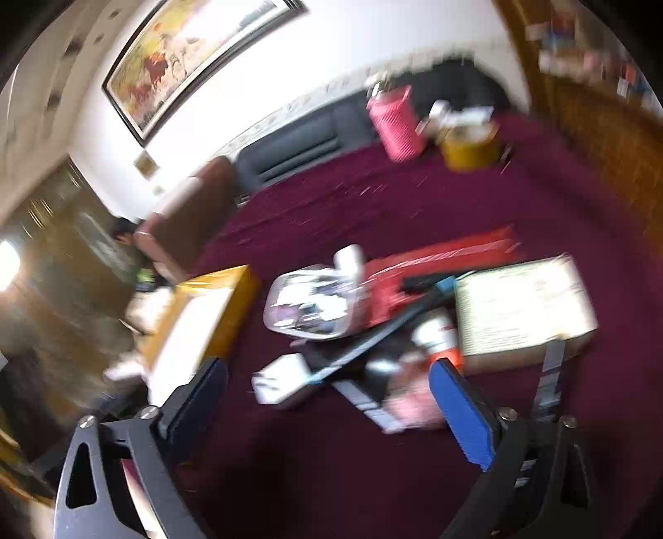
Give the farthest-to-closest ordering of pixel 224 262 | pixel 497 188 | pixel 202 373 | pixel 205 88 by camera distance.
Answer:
pixel 205 88 → pixel 224 262 → pixel 497 188 → pixel 202 373

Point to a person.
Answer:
[124, 236]

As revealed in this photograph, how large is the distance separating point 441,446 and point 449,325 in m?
0.093

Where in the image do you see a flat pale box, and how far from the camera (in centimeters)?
(522, 307), 14.0 centimeters

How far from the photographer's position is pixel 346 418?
0.645 ft

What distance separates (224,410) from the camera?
0.259 meters

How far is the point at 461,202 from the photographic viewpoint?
30.5cm

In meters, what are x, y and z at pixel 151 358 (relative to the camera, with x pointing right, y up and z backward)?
(-0.349, -0.142, -0.401)

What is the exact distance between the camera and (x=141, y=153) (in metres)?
1.734

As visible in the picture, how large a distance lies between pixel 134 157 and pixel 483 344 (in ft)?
9.681

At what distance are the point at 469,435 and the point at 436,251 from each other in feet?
0.667

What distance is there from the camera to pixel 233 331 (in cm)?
34.9

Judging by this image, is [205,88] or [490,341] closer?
[490,341]

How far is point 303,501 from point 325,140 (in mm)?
1581

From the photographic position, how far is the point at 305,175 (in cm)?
68.0

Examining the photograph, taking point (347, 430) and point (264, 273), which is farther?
point (264, 273)

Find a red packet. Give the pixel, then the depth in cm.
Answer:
(435, 261), 23.4 cm

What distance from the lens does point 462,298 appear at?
0.173 meters

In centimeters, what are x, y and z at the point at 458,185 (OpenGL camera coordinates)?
(20.0, 15.3, -33.1)

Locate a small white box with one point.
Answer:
(278, 379)

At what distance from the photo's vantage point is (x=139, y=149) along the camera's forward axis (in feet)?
5.584

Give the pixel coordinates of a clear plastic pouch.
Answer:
(309, 307)
